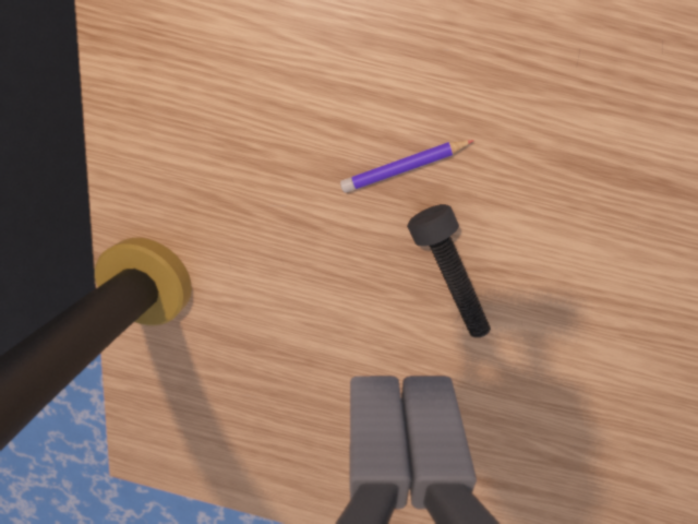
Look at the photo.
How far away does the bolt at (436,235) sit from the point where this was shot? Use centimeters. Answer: 29.9 centimeters.
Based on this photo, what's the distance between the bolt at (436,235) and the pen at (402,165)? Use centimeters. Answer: 6.1 centimeters.
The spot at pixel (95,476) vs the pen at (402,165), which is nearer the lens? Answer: The pen at (402,165).
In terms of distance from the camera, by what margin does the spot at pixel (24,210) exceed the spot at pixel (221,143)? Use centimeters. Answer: 24.6 centimeters.
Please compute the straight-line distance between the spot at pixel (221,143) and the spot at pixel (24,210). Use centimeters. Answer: 44.6 centimeters.
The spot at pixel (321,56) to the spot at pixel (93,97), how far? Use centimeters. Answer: 19.6 centimeters.
